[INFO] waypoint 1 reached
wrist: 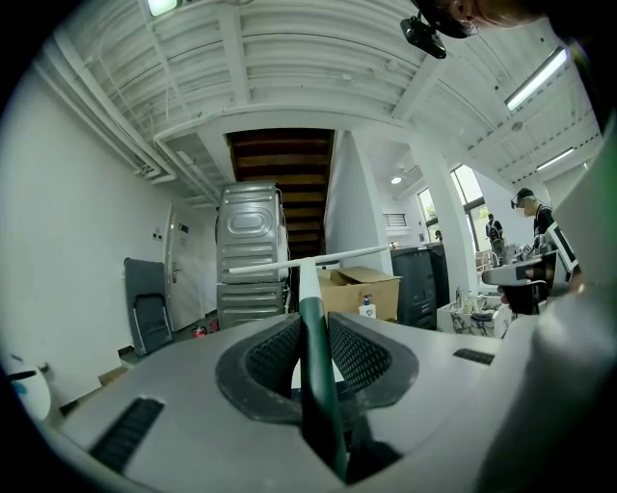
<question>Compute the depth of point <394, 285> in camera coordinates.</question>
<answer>Around 0.82 m.</answer>
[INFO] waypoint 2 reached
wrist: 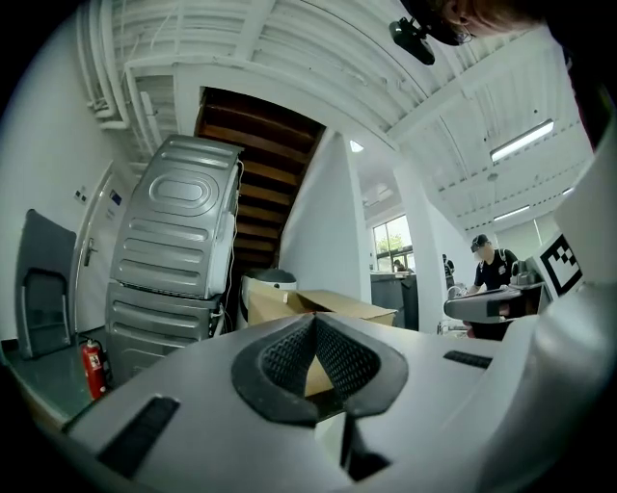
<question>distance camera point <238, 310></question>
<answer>Roughly 1.21 m.</answer>
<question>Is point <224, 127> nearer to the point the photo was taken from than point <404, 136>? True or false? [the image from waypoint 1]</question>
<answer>True.</answer>
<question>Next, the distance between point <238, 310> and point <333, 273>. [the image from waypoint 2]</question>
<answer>Roughly 0.94 m in a straight line.</answer>
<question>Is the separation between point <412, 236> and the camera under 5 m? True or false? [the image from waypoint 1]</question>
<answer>True.</answer>
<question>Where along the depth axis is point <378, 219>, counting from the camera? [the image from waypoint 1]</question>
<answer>Estimated at 1.17 m.</answer>
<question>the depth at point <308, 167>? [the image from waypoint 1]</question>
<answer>1.77 m, roughly.</answer>
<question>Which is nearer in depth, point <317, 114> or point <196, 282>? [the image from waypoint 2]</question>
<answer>Point <196, 282>, by the look of it.</answer>
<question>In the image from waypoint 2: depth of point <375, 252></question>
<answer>Looks like 4.27 m.</answer>
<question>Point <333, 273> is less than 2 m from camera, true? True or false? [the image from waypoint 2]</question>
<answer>True.</answer>
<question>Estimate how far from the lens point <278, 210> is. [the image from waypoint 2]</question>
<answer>The camera is 1.93 m from point <278, 210>.</answer>
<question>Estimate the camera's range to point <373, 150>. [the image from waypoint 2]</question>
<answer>I'd say 1.41 m.</answer>
